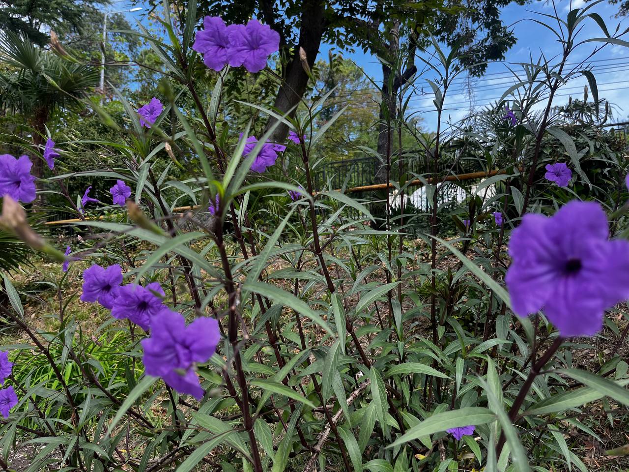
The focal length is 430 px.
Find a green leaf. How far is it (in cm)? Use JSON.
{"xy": [447, 423], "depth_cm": 39.3}
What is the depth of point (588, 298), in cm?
29.9
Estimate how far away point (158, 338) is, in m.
0.350
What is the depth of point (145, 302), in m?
0.505
